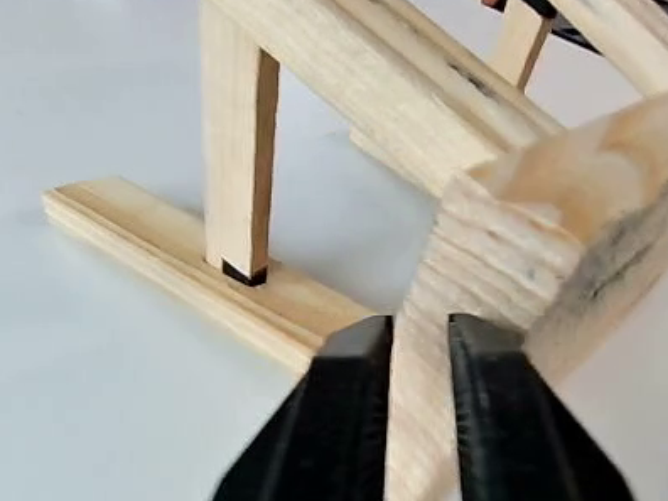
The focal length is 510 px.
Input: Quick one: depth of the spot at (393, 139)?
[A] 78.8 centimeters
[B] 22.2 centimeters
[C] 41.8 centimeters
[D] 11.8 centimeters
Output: D
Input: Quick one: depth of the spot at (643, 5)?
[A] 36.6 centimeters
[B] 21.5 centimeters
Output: B
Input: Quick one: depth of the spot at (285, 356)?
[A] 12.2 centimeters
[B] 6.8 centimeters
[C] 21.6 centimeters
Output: C
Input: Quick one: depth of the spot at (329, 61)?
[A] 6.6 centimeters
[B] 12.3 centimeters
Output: B
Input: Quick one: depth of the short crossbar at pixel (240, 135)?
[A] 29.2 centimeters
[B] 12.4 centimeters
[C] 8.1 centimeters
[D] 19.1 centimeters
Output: D
